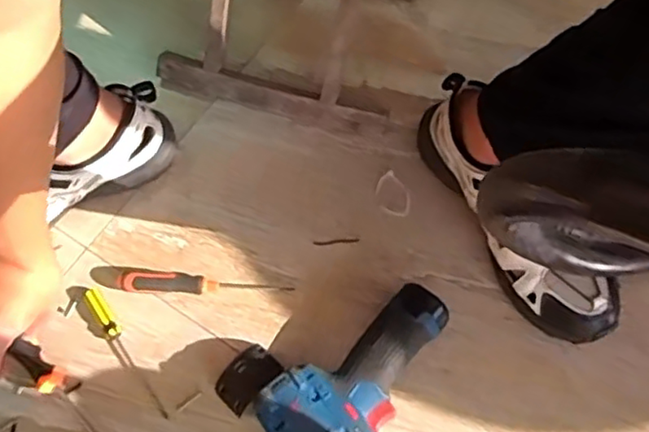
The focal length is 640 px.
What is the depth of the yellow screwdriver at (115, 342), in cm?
59.9
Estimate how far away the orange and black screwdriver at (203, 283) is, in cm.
62.2
